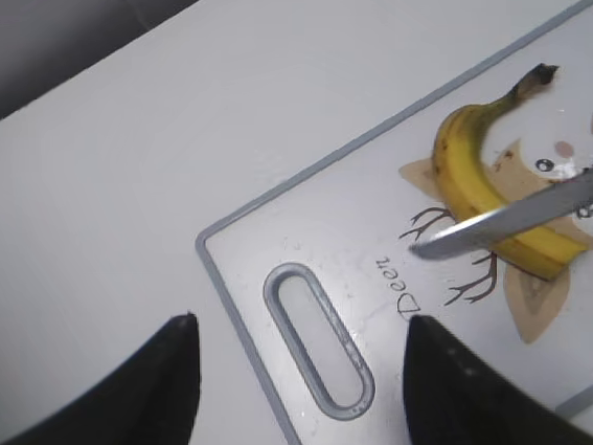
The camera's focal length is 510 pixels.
camera proximity the point at <528, 10> vs the blade at <523, 216>: the blade at <523, 216>
far object the point at <334, 139> vs the banana at <464, 158>: the point at <334, 139>
the point at <58, 73>/the point at <495, 74> farther from lens: the point at <58, 73>
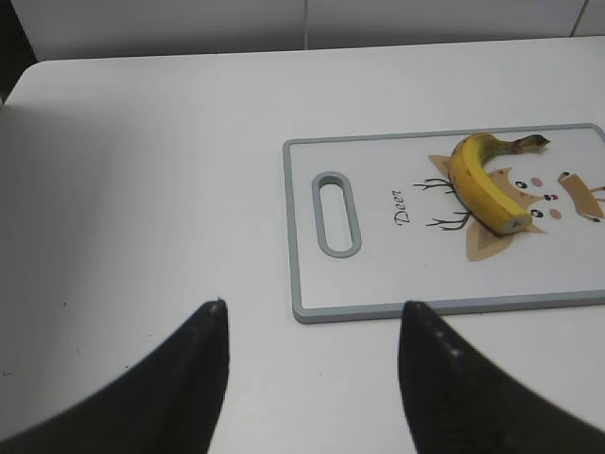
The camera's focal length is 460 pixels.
camera proximity the banana at <481, 184> vs the point at <510, 354>: the point at <510, 354>
far object the point at <220, 180> vs the board at <378, 274>: the point at <220, 180>
the point at <122, 388>/the point at <530, 299> farther from lens: the point at <530, 299>
